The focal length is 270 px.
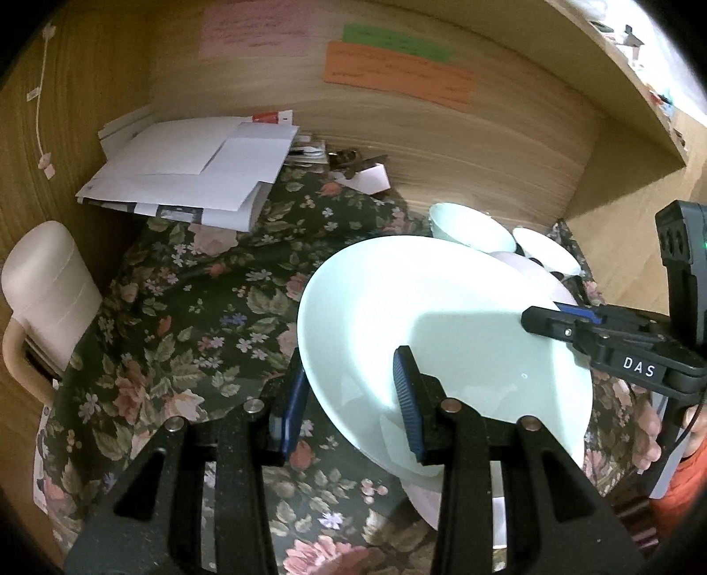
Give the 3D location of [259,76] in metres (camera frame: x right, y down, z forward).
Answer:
(-0.123, -0.270, 0.260)

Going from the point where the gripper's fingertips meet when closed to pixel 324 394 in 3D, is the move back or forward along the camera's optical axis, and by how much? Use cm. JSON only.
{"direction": "back", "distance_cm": 3.6}

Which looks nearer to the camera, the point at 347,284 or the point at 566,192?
the point at 347,284

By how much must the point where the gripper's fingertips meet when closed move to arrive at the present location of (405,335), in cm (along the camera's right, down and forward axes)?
(2.7, -0.9, 0.6)

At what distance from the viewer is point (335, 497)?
14.2 centimetres

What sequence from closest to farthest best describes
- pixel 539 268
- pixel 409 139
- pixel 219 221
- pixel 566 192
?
pixel 219 221 < pixel 539 268 < pixel 409 139 < pixel 566 192

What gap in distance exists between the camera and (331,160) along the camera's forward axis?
33.9cm

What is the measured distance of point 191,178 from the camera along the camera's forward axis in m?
0.177

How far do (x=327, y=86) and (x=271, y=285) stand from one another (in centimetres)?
26.5

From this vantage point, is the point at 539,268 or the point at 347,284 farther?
the point at 539,268

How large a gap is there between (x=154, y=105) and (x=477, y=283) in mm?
455

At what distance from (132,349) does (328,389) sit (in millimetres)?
219

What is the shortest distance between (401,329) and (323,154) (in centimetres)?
21.3

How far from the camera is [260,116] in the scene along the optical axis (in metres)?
0.296

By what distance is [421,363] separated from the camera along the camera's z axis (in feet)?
0.423

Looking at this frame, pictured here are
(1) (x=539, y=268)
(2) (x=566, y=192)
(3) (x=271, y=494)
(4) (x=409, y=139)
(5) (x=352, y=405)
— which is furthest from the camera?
(2) (x=566, y=192)

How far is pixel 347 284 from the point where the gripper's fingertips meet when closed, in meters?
0.037

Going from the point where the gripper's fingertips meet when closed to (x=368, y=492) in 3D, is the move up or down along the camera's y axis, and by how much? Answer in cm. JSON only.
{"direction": "down", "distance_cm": 10.8}

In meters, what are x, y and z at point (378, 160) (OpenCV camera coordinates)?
(0.030, -0.157, 0.318)

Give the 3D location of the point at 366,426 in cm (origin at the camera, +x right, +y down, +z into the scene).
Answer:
(0.5, 5.3, 9.3)

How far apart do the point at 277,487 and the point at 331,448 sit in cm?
5.0

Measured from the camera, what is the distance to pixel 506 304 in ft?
0.521

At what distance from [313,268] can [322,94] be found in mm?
232

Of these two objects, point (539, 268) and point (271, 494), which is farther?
point (539, 268)

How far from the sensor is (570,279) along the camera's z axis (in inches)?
16.21

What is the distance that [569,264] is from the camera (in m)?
0.377

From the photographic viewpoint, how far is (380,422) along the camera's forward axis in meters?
0.098
